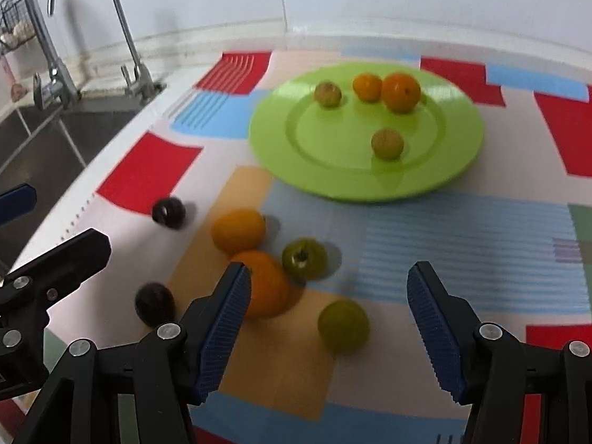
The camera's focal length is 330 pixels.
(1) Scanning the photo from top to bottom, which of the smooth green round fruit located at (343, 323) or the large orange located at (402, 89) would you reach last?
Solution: the smooth green round fruit
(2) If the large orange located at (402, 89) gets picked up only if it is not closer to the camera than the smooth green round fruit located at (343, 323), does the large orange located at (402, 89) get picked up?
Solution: yes
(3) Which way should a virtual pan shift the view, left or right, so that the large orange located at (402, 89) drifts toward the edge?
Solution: left
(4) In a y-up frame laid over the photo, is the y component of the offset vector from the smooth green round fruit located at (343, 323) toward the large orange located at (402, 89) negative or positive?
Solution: positive
